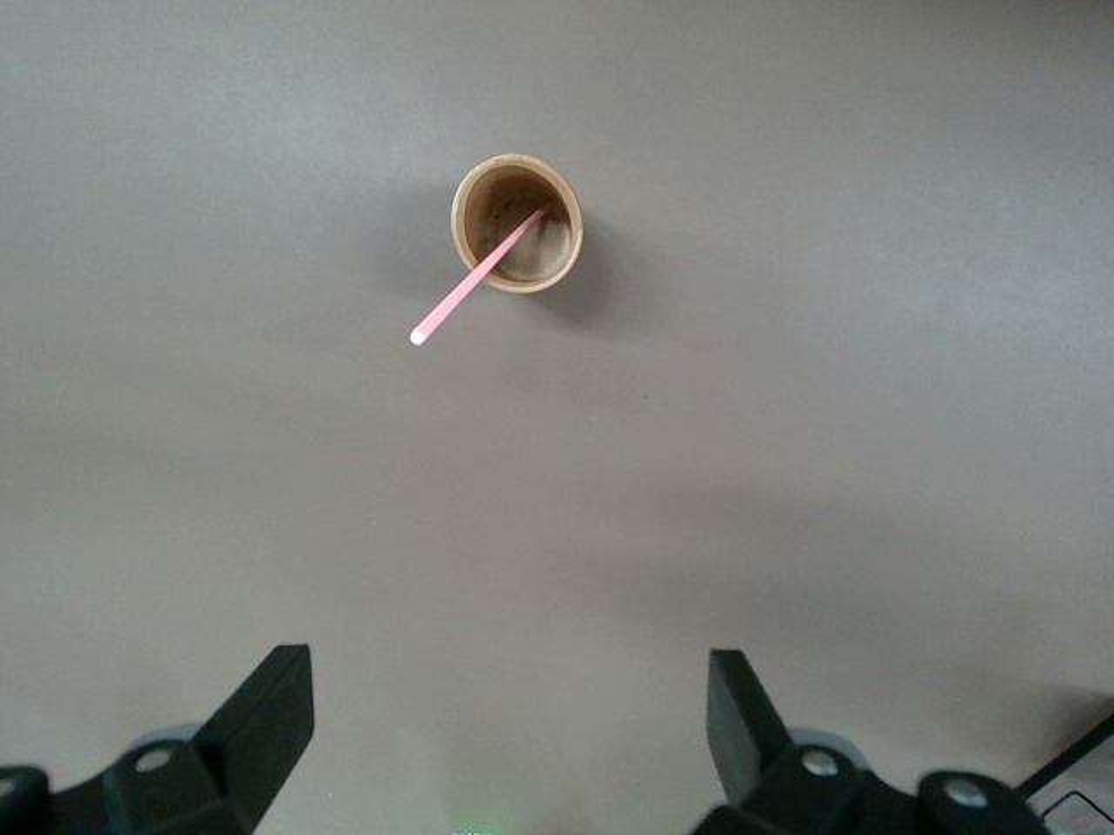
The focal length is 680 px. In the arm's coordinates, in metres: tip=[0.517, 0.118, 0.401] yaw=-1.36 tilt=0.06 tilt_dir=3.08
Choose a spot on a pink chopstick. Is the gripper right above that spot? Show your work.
Pink chopstick: pixel (439, 313)
Going straight down, the gripper lands at: (551, 407)
Error right in the image ≈ -0.055 m
Error up in the image ≈ 0.081 m
Image right, in the arm's axes = (cos(yaw), sin(yaw)) = (cos(-1.36), sin(-1.36)) = (0.209, -0.978)
Image up, in the arm's axes = (-sin(yaw), cos(yaw)) = (0.978, 0.209)
Move = error right × image right + error up × image up = -0.055 × (0.209, -0.978) + 0.081 × (0.978, 0.209) = (0.068, 0.071) m
Goal = tip + move = (0.517, 0.118) + (0.068, 0.071) = (0.585, 0.189) m
Length of the move = √(0.068² + 0.071²) = 0.098 m
Lined up (within 0.02 m)? 0.098 ≥ 0.02, so no
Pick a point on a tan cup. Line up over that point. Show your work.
Tan cup: pixel (509, 187)
Going straight down, the gripper lands at: (551, 407)
Error right in the image ≈ -0.025 m
Error up in the image ≈ 0.168 m
Image right, in the arm's axes = (cos(yaw), sin(yaw)) = (cos(-1.36), sin(-1.36)) = (0.209, -0.978)
Image up, in the arm's axes = (-sin(yaw), cos(yaw)) = (0.978, 0.209)
Move = error right × image right + error up × image up = -0.025 × (0.209, -0.978) + 0.168 × (0.978, 0.209) = (0.159, 0.060) m
Goal = tip + move = (0.517, 0.118) + (0.159, 0.060) = (0.676, 0.178) m
Length of the move = √(0.159² + 0.060²) = 0.170 m
Lined up before the move (within 0.02 m)? 0.170 ≥ 0.02, so no
